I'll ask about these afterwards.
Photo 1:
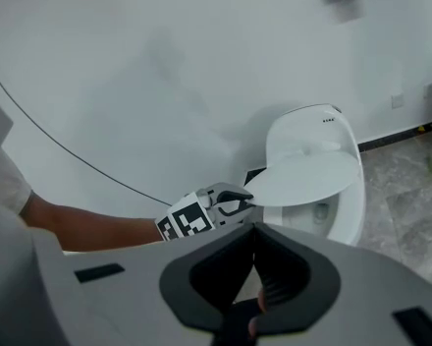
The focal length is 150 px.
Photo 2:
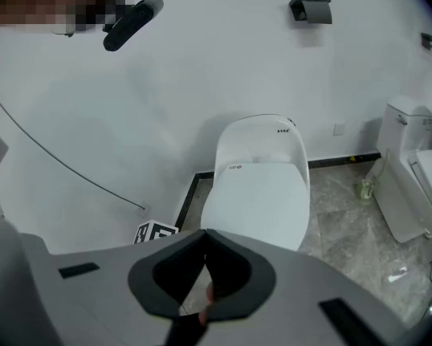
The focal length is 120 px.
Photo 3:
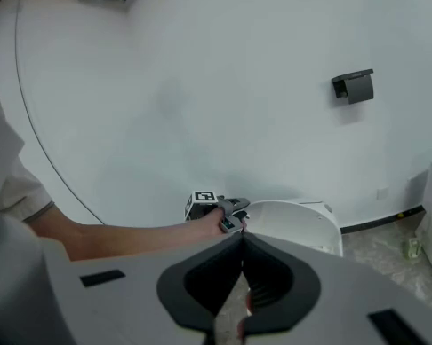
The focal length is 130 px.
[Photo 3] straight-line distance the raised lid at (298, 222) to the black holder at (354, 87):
0.658 metres.
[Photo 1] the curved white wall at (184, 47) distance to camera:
0.682 metres.
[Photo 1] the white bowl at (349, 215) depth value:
0.333 metres.
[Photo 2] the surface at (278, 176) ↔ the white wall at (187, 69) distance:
0.735 metres.
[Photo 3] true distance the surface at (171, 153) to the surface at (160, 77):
0.558 metres.
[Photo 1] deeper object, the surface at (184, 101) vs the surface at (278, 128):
The surface at (184, 101).
